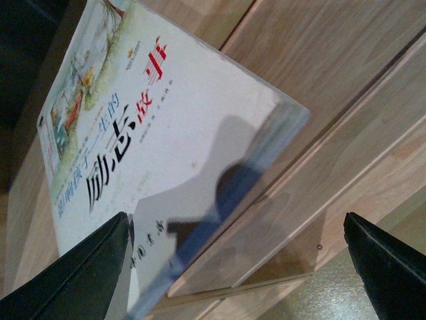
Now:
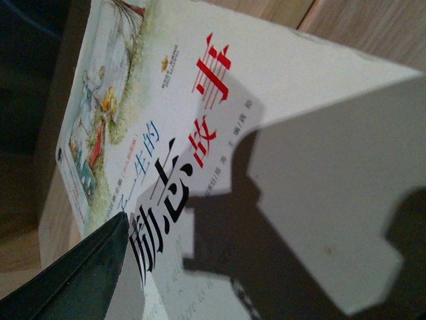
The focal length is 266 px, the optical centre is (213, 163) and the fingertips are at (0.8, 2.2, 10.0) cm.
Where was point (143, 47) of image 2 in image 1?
[119, 39]
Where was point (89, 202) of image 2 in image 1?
[60, 157]
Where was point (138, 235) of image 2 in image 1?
[93, 175]
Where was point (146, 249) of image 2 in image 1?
[96, 184]
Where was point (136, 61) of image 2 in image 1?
[112, 49]
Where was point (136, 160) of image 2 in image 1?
[100, 121]
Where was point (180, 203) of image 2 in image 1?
[124, 149]
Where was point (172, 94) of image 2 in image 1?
[131, 74]
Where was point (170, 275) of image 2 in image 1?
[110, 199]
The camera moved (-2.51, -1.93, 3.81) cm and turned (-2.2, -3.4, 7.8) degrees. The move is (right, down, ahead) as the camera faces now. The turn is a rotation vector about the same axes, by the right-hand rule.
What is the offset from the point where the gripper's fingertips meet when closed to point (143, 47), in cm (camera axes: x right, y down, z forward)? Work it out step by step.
Same point in image 1: (119, 39)
Lens distortion: small
Without the rotation = (119, 39) rotated by (2.2, 3.4, -7.8) degrees = (118, 42)
Disparity in x = 118 − 143 = -25 px
Pixels from centre = 118 − 213 = -95 px
Depth = (focal length × move right − pixels from centre × move ahead) / disparity = (266 × (-2.51) − (-95) × 3.81) / (-25) = (-667.66 − (-361.95)) / (-25) = -305.71 / (-25) = 12.2 cm
Right of the camera = (x − centre x) × depth / focal length = (143 − 213) × 12.2 / 266 = -3.2 cm
Down from the camera = (y − centre y) × depth / focal length = (47 − 163) × 12.2 / 266 = -5.3 cm
Offset = (right, down, depth) − fingertips = (-3.2, -5.3, 12.2) − (0.8, 2.2, 10.0) = (-4.0, -7.5, 2.2) cm
Between the fingers? no
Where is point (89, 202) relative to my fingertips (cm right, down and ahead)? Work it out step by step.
Same point in image 1: (60, 157)
Lens distortion: small
Without the rotation = (60, 157) rotated by (2.2, 3.4, -7.8) degrees = (80, 166)
Disparity in y = 166 − 202 = -36 px
Pixels from centre = 166 − 163 = 3 px
Depth = (focal length × move down − pixels from centre × move ahead) / disparity = (266 × (-1.93) − 3 × 3.81) / (-36) = (-513.38 − 11.43) / (-36) = -524.81 / (-36) = 14.6 cm
Right of the camera = (x − centre x) × depth / focal length = (89 − 213) × 14.6 / 266 = -6.8 cm
Down from the camera = (y − centre y) × depth / focal length = (202 − 163) × 14.6 / 266 = 2.1 cm
Offset = (right, down, depth) − fingertips = (-6.8, 2.1, 14.6) − (0.8, 2.2, 10.0) = (-7.6, -0.1, 4.6) cm
Between the fingers? no
